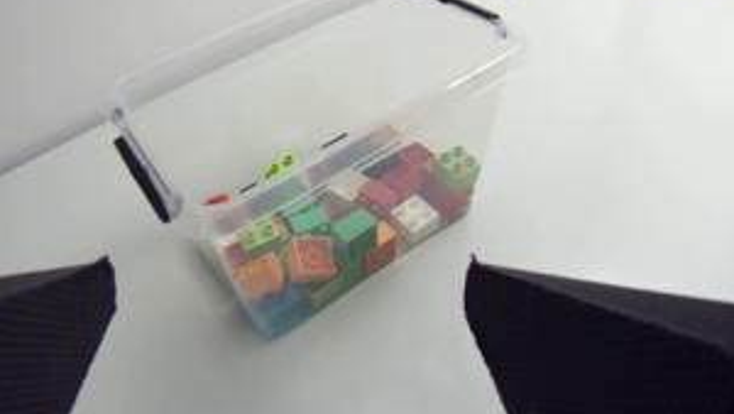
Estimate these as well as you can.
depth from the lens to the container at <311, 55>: 48.4 centimeters
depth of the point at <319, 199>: 35.2 centimeters
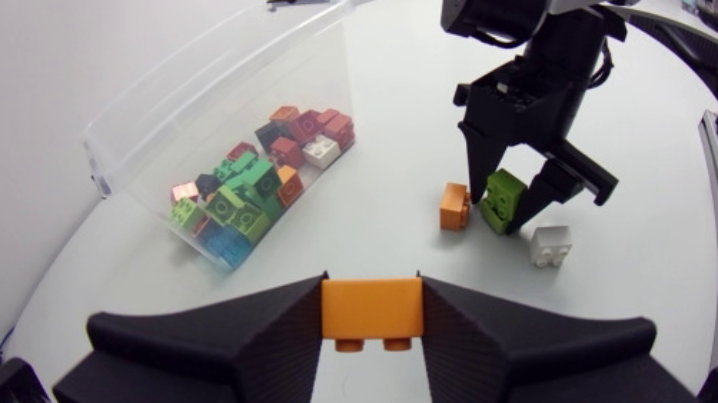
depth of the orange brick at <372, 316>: 9.5 centimeters
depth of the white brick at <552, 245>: 22.7 centimeters
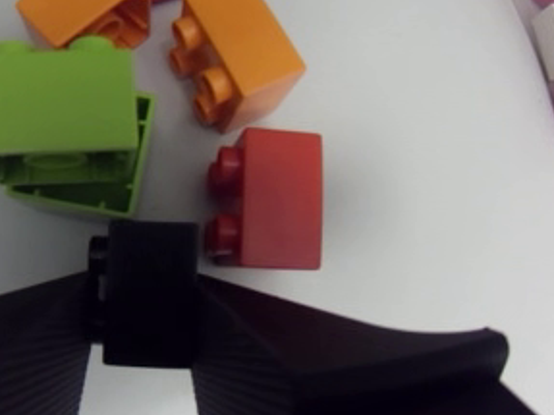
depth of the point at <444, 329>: 14.4 centimeters
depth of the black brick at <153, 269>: 8.9 centimeters
